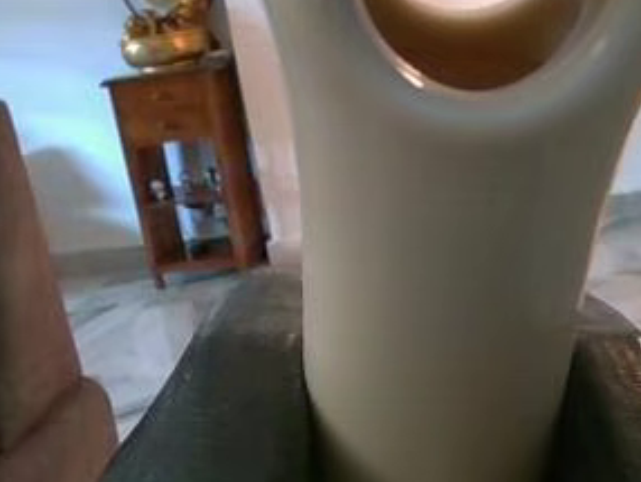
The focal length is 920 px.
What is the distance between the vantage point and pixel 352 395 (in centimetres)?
6.8

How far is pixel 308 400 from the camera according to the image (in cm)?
7.1

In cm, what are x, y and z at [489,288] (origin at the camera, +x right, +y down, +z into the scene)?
(1.1, 0.3, 5.9)

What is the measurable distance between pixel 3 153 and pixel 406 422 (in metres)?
0.998

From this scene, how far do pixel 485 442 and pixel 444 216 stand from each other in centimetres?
1.8

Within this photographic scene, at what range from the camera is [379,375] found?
0.066m

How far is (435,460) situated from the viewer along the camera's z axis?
68 mm

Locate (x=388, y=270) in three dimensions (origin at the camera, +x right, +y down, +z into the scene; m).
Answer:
(0.005, 0.002, 0.062)

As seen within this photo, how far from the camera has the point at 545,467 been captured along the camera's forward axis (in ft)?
0.218

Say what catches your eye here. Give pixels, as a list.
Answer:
- cream handle [482, 158]

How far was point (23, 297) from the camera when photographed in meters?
0.996

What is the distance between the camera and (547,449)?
0.216 feet

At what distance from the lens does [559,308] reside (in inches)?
2.39
